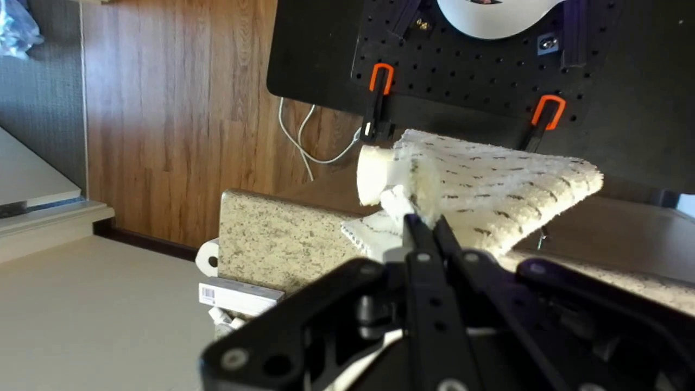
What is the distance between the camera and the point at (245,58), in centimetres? About 162.0 cm from the camera.
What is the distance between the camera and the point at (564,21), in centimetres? About 45.7 cm from the camera.
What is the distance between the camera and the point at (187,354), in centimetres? About 117.8 cm from the camera.
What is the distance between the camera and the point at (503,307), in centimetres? About 9.6 cm from the camera.
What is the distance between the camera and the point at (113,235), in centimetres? About 203.2 cm from the camera.
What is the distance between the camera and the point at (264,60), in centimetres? About 159.5 cm from the camera.
